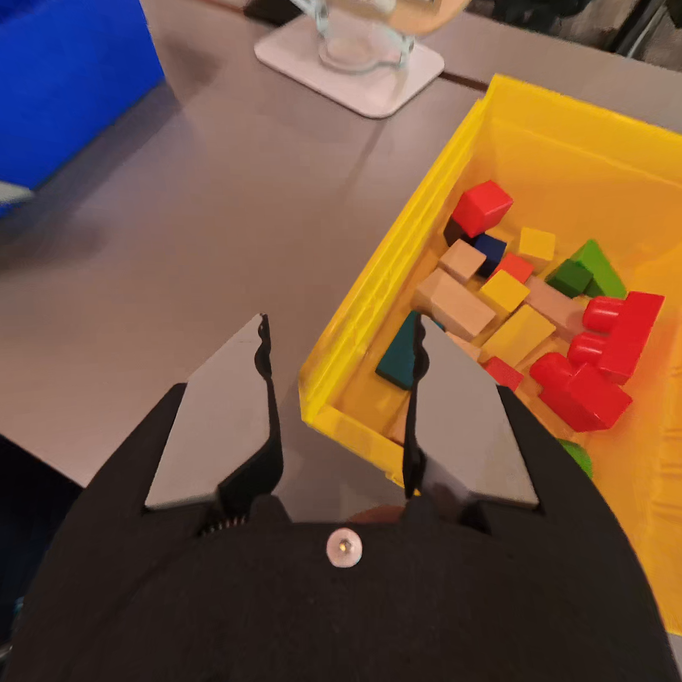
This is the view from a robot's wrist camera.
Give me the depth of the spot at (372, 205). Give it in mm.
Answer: ~316 millimeters
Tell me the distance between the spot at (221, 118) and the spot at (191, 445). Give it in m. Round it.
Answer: ~0.43 meters
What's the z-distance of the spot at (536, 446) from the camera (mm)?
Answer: ~71 millimeters
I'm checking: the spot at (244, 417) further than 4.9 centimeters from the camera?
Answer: Yes
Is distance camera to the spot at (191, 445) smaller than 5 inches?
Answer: Yes
